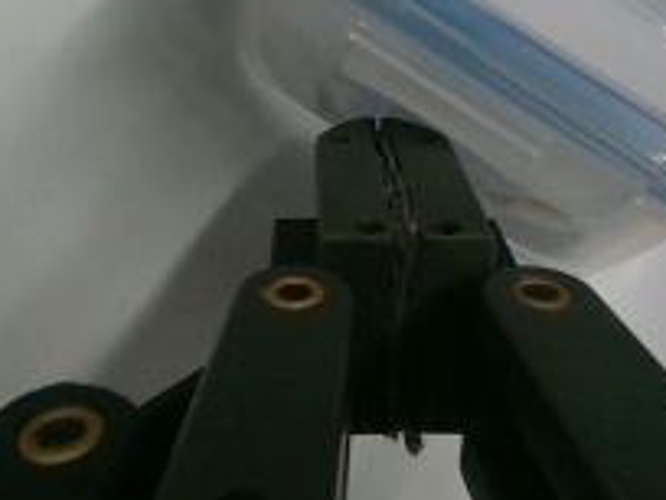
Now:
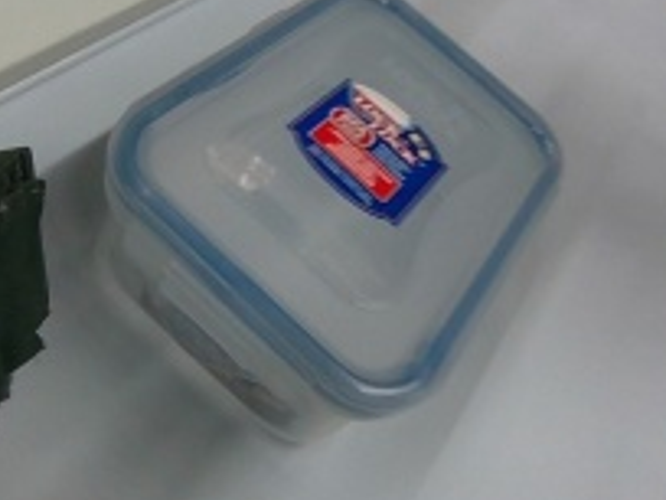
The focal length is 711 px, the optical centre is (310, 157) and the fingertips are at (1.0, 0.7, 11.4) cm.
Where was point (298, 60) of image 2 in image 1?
out of view
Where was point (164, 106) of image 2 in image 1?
out of view
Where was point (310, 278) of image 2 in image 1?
[600, 3]
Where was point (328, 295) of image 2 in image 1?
[637, 29]
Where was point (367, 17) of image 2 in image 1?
out of view
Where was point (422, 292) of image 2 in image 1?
out of view
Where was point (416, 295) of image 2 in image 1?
out of view
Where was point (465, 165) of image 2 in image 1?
out of view
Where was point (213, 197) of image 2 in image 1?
out of view
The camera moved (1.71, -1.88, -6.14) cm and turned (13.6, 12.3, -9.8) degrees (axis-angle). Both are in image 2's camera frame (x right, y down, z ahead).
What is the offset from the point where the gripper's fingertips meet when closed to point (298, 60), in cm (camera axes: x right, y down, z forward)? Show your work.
Match in image 1: out of view, so can't triangulate
Depth by eye ≈ 19.5 cm
Right of the camera = (x - centre x) · depth / focal length = (298 - 310) · 19.5 / 711 = -0.3 cm
Down from the camera = (y - centre y) · depth / focal length = (60 - 157) · 19.5 / 711 = -2.7 cm
Offset = (right, down, depth) - fingertips = (-0.3, -2.7, 19.5) - (1.0, 0.7, 11.4) = (-1.3, -3.4, 8.1) cm
Between the fingers? no
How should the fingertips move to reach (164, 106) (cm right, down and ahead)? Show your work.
Match in image 1: out of view, so can't triangulate
Depth by eye ≈ 16.7 cm
Right of the camera = (x - centre x) · depth / focal length = (164 - 310) · 16.7 / 711 = -3.4 cm
Down from the camera = (y - centre y) · depth / focal length = (106 - 157) · 16.7 / 711 = -1.2 cm
Offset = (right, down, depth) - fingertips = (-3.4, -1.2, 16.7) - (1.0, 0.7, 11.4) = (-4.4, -1.9, 5.3) cm
Between the fingers? no
